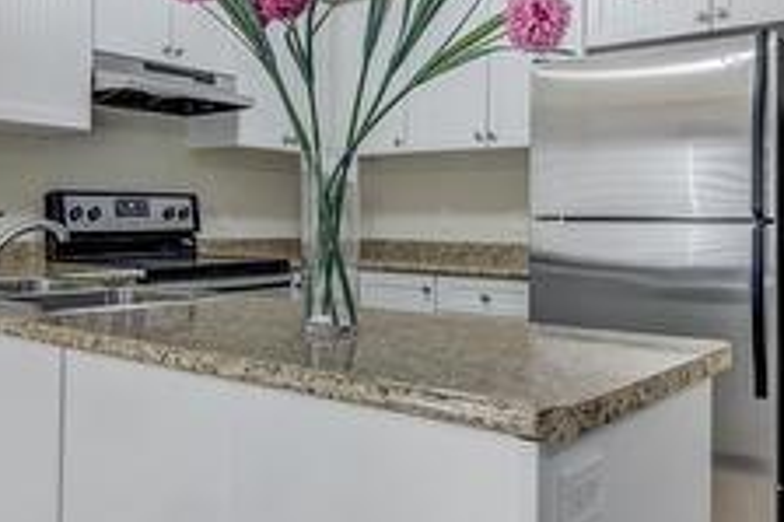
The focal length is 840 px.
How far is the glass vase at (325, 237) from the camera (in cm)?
137.0
